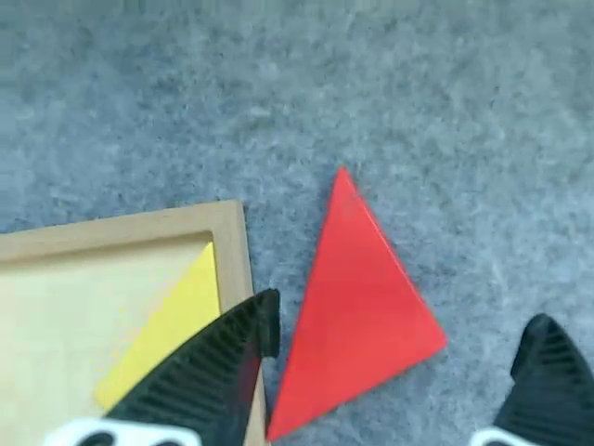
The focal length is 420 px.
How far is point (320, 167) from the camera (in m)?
0.151
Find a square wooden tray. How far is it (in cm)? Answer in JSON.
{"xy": [81, 283], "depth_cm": 15.8}
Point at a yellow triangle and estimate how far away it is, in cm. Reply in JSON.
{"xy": [190, 307], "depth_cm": 14.4}
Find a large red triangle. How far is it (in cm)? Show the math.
Pixel: (366, 325)
Opposite edges: (304, 303), (445, 341)
Span in pixels = √((445 − 304)² + (341 − 303)²) = 146 px
Real span ≈ 4.7 cm
Depth = focal length × real span / span in pixels = 420 × 4.7 / 146 = 13.5 cm
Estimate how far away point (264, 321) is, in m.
0.109
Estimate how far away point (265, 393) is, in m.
0.149
